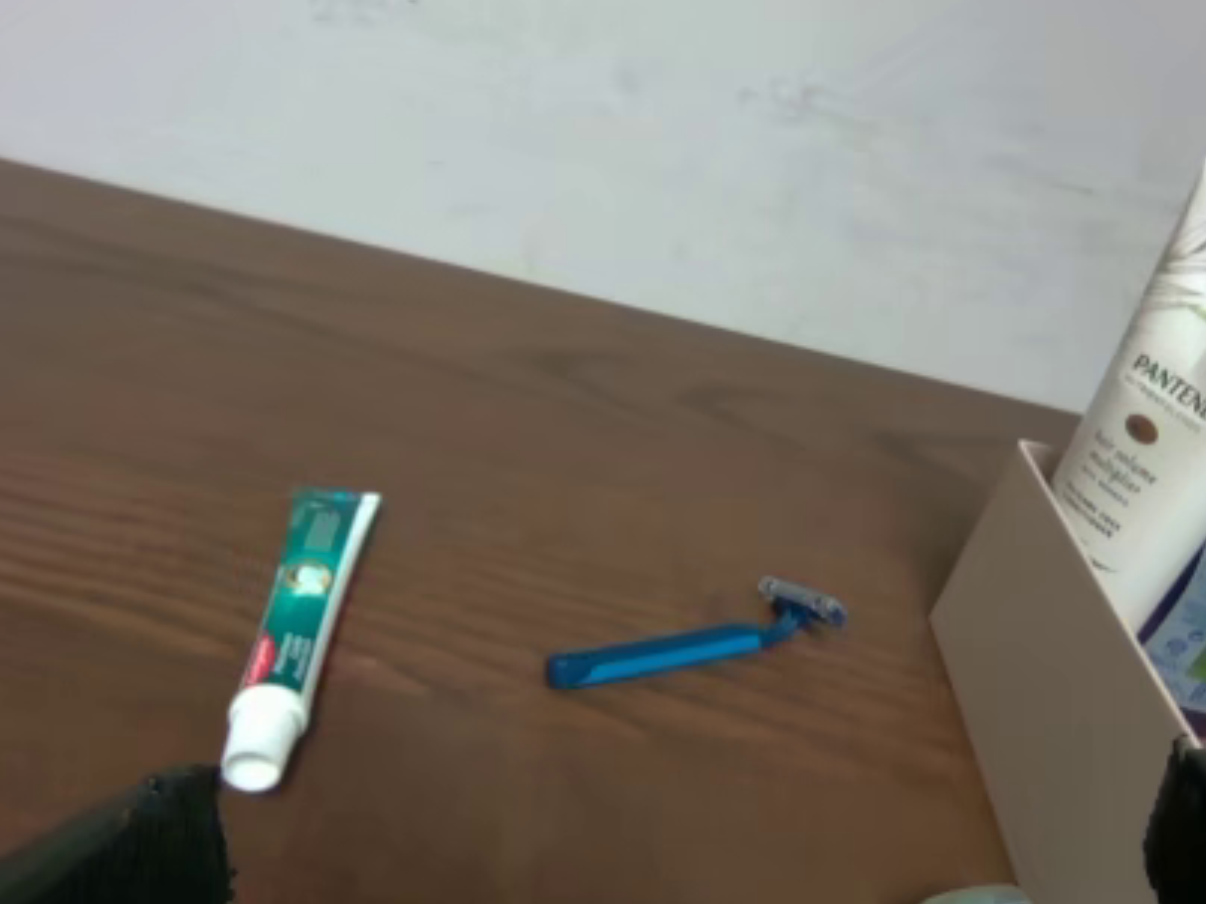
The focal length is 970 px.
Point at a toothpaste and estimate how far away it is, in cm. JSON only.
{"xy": [335, 511], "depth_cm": 35.5}
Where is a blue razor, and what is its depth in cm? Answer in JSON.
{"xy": [640, 657], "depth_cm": 34.0}
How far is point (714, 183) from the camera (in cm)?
57.4
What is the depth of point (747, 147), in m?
0.561
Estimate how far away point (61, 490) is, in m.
0.351
